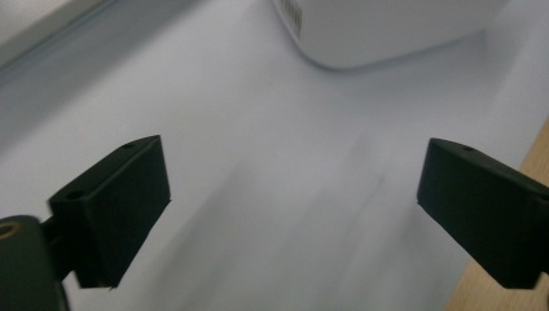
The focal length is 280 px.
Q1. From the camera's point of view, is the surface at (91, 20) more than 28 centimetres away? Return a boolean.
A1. false

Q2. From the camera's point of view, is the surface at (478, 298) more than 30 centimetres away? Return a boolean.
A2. false

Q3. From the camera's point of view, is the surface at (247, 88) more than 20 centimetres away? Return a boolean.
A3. false

